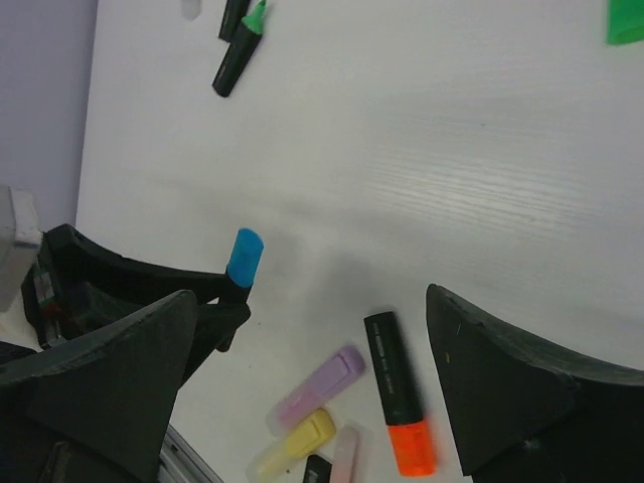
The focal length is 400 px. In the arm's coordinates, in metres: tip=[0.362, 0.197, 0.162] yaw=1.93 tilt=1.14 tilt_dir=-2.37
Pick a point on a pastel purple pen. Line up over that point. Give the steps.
Pastel purple pen: at (343, 367)
Spot straight below the gripper: (456, 290)
Offset right in the image ≈ -0.082 m
Offset up in the image ≈ -0.055 m
Image right, in the arm's axes = (cos(yaw), sin(yaw)) = (cos(1.93), sin(1.93)) = (-0.352, 0.936)
Image up, in the arm's axes = (-sin(yaw), cos(yaw)) = (-0.936, -0.352)
Move = offset right * image right + offset up * image up = -0.082 * (-0.352, 0.936) + (-0.055) * (-0.936, -0.352) = (0.080, -0.057) m
New position = tip + move = (0.362, 0.197) + (0.080, -0.057) = (0.442, 0.140) m
Distance to move = sqrt(0.080^2 + (-0.057)^2) = 0.098 m
Lined up already (within 0.02 m)? 0.098 >= 0.02, so no
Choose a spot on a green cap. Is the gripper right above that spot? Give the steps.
Green cap: at (618, 35)
Spot straight below the gripper: (456, 290)
Offset right in the image ≈ 0.093 m
Offset up in the image ≈ 0.124 m
Image right, in the arm's axes = (cos(yaw), sin(yaw)) = (cos(1.93), sin(1.93)) = (-0.352, 0.936)
Image up, in the arm's axes = (-sin(yaw), cos(yaw)) = (-0.936, -0.352)
Move = offset right * image right + offset up * image up = 0.093 * (-0.352, 0.936) + 0.124 * (-0.936, -0.352) = (-0.149, 0.043) m
New position = tip + move = (0.362, 0.197) + (-0.149, 0.043) = (0.213, 0.240) m
Distance to move = sqrt((-0.149)^2 + 0.043^2) = 0.155 m
Lined up (within 0.02 m)? 0.155 >= 0.02, so no
